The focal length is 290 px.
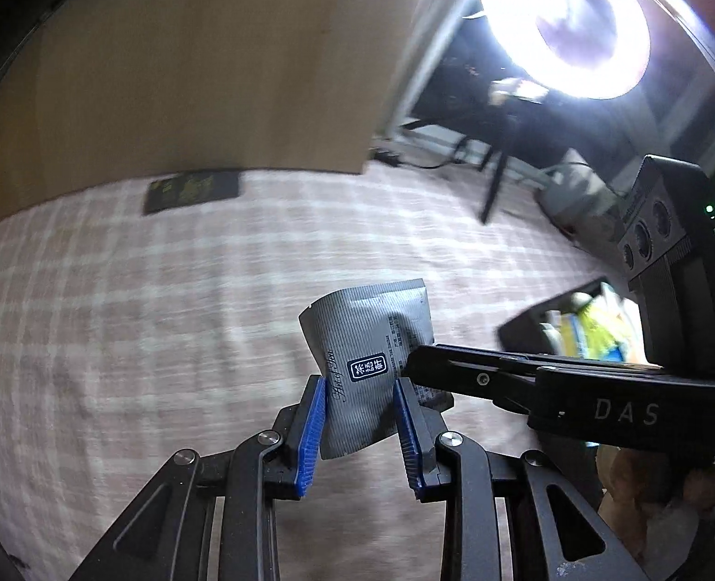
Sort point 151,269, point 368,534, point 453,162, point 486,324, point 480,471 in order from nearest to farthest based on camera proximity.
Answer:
point 480,471 → point 368,534 → point 151,269 → point 486,324 → point 453,162

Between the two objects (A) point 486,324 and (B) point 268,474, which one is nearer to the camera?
(B) point 268,474

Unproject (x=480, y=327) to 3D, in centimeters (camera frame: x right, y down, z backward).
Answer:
(12.4, 3.6, -26.5)

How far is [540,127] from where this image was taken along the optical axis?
32.1 cm

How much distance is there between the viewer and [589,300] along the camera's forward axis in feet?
0.88

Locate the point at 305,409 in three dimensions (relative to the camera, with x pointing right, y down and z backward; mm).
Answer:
(-18, 41, -92)

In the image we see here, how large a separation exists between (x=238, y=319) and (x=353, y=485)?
141mm

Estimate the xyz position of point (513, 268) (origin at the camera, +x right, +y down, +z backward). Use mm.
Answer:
(209, -31, -342)

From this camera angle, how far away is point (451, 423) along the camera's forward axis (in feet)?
0.66

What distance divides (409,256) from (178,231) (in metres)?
0.22

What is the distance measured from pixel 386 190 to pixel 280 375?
246mm

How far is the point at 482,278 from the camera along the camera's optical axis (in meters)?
0.30

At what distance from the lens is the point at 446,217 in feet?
1.12

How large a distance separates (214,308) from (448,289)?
0.702 ft

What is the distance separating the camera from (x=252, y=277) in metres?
0.21

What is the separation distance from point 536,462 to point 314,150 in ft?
1.01

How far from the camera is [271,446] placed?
0.07 meters

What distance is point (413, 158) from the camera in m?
0.40

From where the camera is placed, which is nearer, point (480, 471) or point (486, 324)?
point (480, 471)

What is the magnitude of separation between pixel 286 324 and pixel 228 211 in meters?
0.12

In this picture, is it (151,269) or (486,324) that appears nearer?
(151,269)

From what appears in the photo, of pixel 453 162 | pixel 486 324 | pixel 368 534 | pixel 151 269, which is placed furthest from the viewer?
pixel 453 162

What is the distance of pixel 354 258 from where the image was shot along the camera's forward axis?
256 millimetres
